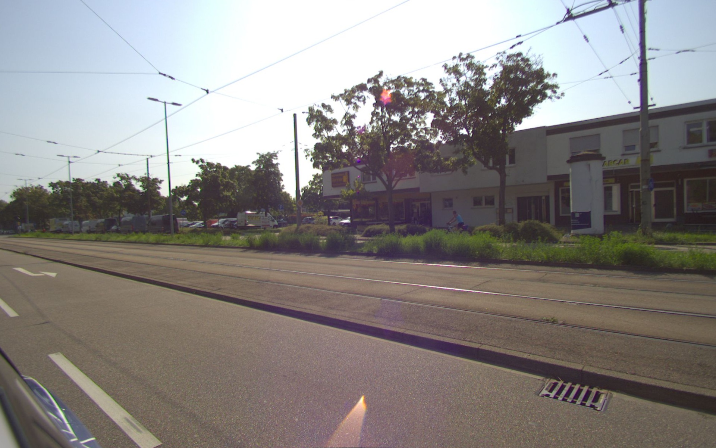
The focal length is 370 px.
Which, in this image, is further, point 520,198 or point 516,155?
point 520,198

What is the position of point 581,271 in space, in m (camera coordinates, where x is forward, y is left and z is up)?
(8.82, -5.44, -1.12)

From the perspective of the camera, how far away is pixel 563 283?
7602mm

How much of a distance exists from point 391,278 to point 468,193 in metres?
24.3

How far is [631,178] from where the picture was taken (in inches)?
951

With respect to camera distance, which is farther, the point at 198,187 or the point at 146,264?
the point at 198,187

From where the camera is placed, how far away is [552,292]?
6.69 metres

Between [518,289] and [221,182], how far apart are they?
40.4 m

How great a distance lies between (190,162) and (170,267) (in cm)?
3635

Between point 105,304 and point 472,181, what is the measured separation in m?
26.3

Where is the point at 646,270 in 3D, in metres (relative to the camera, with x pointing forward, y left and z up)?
(8.42, -6.65, -1.05)

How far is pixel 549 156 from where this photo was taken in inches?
1002

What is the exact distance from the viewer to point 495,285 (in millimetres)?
7443

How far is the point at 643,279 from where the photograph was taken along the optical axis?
24.8ft

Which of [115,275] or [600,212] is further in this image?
[600,212]

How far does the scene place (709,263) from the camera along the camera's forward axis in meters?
7.92

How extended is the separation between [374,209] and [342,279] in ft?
112

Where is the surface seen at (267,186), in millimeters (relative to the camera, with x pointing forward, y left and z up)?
(46235, 10481, 4328)

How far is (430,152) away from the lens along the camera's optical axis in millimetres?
28245

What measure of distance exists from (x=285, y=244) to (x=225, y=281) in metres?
7.80

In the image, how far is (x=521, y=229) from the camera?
19.7 metres

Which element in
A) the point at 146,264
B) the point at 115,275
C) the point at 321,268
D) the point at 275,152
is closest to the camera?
the point at 321,268

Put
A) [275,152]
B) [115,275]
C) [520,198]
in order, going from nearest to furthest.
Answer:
[115,275], [520,198], [275,152]
